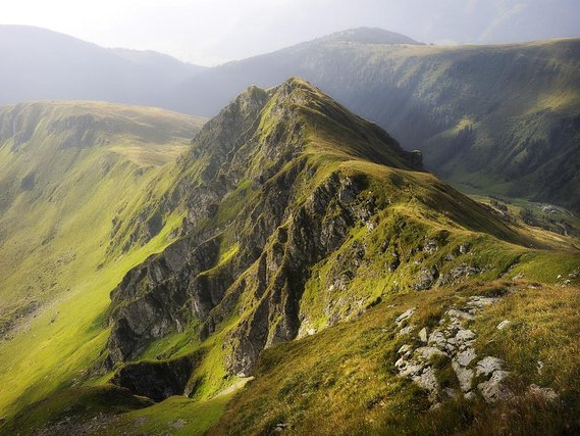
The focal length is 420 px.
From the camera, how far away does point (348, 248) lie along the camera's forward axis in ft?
249

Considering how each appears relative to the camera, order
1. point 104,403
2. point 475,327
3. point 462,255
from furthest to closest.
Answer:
point 104,403 > point 462,255 > point 475,327

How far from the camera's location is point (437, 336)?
22966mm

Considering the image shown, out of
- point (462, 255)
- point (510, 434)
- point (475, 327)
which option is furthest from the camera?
point (462, 255)

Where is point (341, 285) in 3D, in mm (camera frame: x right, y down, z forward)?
(8986, 11614, 71989)

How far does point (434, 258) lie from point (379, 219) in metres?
18.5

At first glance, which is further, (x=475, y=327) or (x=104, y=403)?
(x=104, y=403)

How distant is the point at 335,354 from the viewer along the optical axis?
2943cm

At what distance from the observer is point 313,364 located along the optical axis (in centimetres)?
3003

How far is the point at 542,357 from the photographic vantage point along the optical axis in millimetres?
16343

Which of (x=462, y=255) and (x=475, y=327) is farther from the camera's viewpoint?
(x=462, y=255)

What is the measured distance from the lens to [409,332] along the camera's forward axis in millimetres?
25580

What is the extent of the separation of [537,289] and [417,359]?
11.3m

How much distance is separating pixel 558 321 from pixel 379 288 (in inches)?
1742

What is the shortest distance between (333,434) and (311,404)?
18.5ft

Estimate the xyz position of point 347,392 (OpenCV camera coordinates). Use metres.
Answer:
(3.11, 9.47, 22.69)

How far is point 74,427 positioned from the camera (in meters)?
62.4

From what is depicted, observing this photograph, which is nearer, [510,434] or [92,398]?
[510,434]

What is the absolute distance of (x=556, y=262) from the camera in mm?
40978

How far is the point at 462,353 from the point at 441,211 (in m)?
60.6

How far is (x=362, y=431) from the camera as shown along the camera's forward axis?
1751cm

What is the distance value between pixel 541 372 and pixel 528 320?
5133 millimetres

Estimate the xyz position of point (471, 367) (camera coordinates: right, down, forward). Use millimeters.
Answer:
(8084, 6633, 18482)
